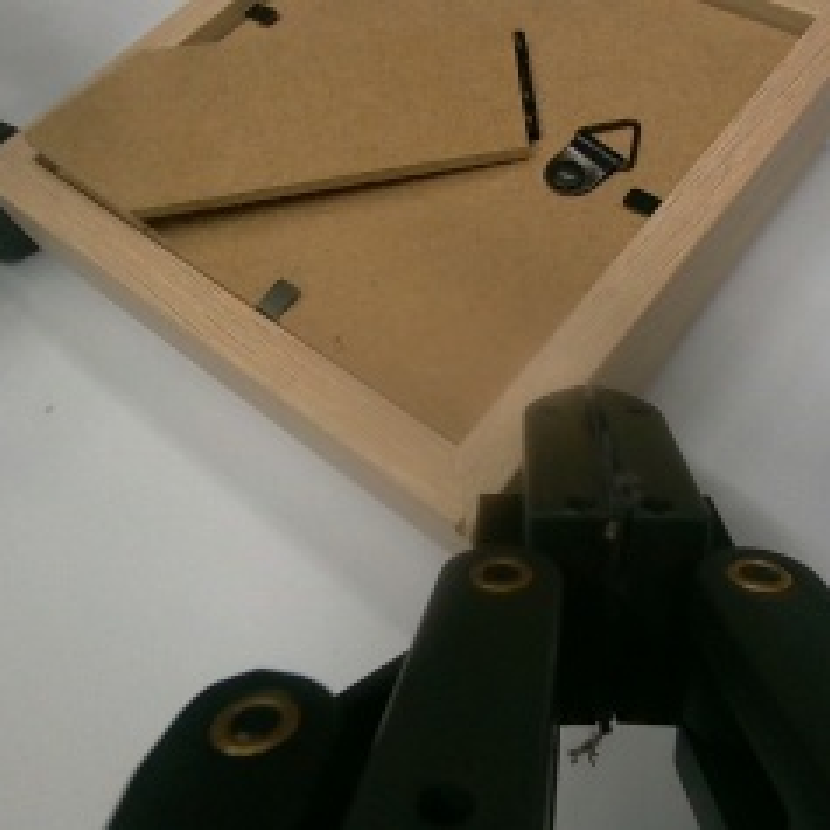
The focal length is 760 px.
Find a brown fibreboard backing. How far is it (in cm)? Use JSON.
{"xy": [239, 120], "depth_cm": 13.7}
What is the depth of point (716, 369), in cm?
13.9
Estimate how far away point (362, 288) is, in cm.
12.2
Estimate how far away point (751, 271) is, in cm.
14.8
